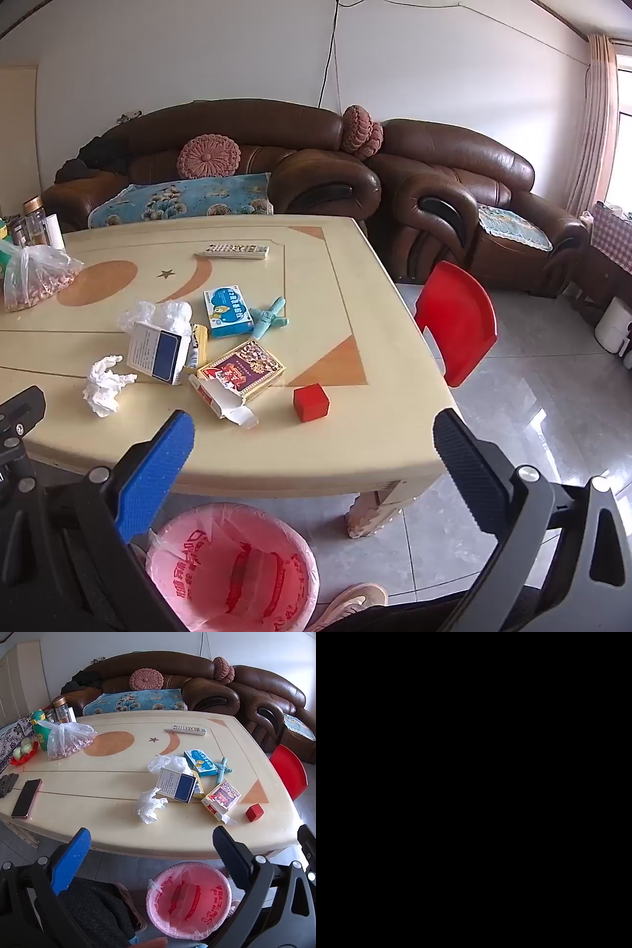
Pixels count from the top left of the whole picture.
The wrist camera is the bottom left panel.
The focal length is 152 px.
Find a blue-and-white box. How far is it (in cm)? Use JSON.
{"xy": [177, 786], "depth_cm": 33.6}
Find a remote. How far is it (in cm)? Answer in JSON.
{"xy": [188, 730], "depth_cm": 57.0}
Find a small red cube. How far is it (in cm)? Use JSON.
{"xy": [254, 812], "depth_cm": 27.9}
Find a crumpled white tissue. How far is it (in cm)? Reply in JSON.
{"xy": [149, 807], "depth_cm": 28.3}
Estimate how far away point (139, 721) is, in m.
0.699
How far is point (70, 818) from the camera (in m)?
0.327
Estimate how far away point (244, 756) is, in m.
0.471
